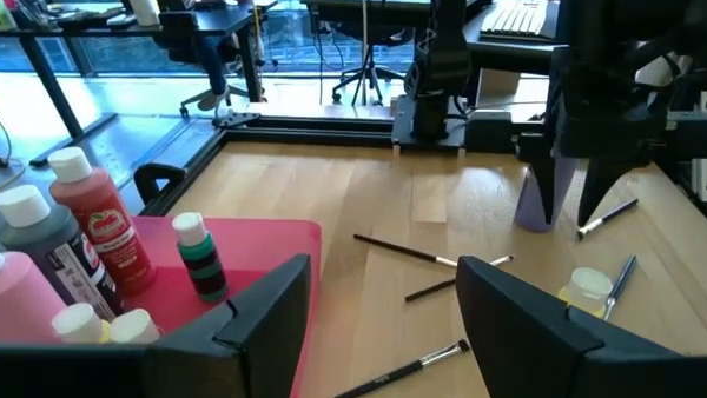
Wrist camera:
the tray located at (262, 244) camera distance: 41.5 centimetres.
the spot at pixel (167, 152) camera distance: 236.0 centimetres.
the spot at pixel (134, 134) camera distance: 261.6 centimetres.
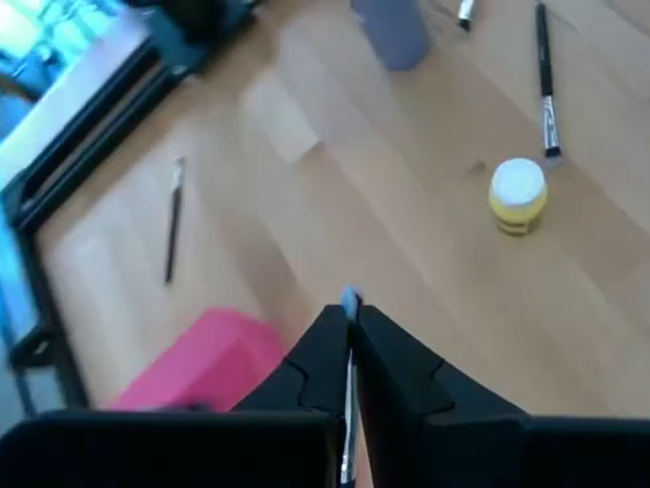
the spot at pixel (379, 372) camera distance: 7.5 centimetres.
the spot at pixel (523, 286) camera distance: 33.0 centimetres.
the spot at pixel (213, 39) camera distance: 47.4 centimetres.
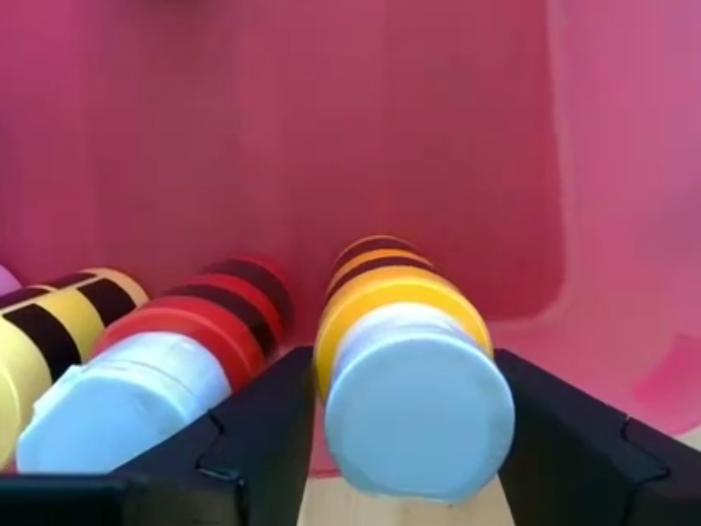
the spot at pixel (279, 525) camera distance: 7.5 centimetres.
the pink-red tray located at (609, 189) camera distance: 17.0 centimetres.
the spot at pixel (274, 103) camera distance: 16.6 centimetres.
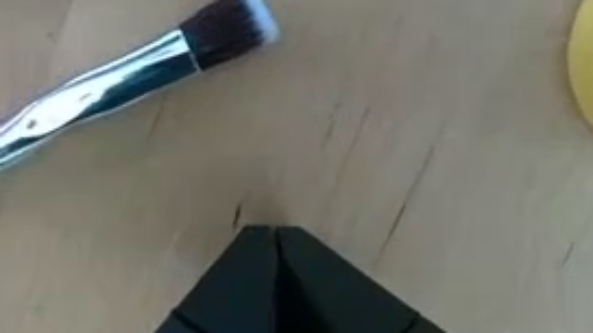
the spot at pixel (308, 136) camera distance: 10.3 centimetres.
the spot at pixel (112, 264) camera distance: 10.3 centimetres.
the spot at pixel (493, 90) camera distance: 10.5 centimetres.
